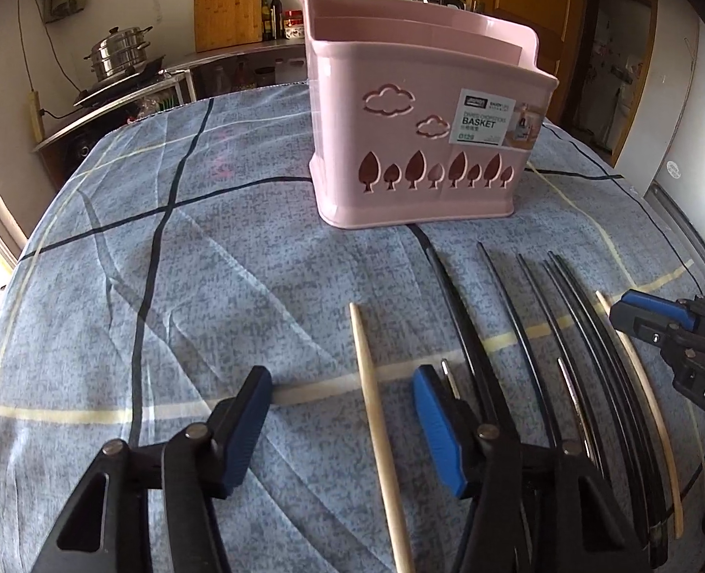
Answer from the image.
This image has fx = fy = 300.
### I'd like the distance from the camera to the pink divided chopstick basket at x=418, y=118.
around 13.6cm

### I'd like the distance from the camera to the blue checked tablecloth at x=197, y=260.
around 15.9cm

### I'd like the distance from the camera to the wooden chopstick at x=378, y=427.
around 10.7cm

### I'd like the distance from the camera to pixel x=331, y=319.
around 13.8cm

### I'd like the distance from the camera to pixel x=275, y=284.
around 14.9cm

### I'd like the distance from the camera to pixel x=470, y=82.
around 12.0cm

